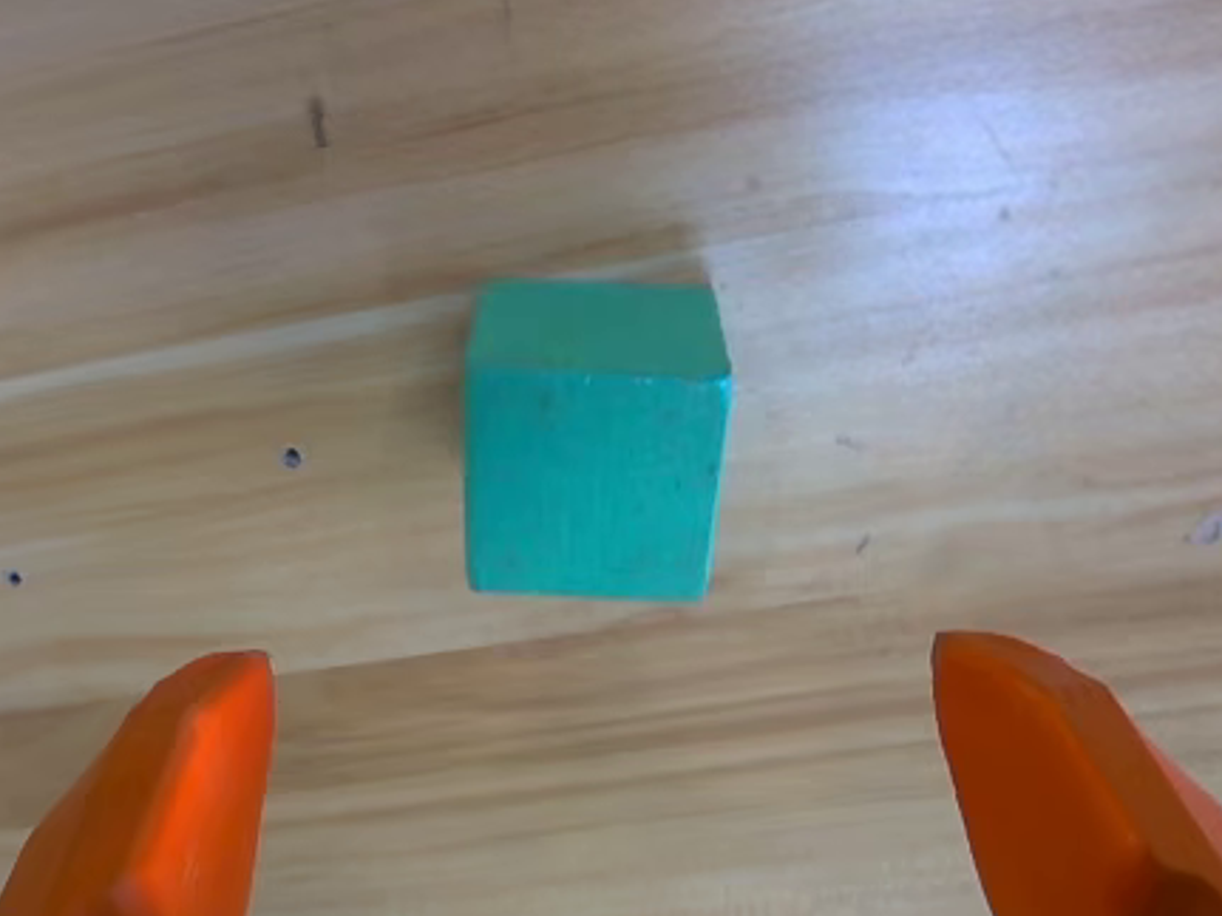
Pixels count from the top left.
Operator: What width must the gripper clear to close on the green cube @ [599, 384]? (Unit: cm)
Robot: 3.9
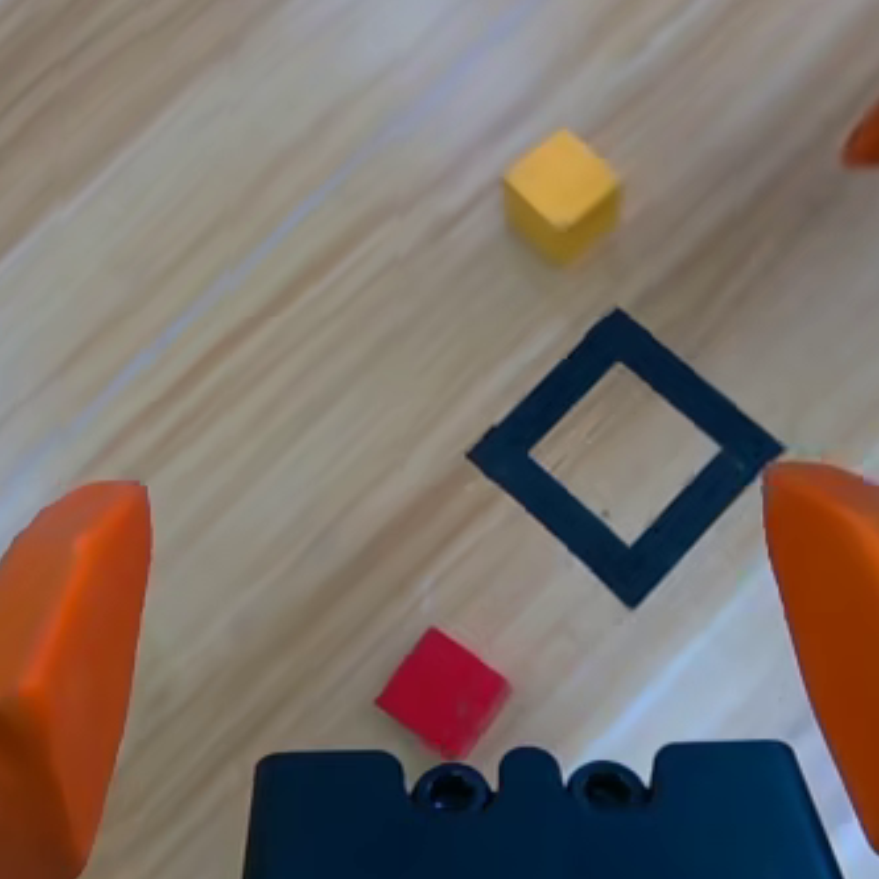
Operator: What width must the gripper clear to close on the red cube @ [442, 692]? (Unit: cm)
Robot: 4.2
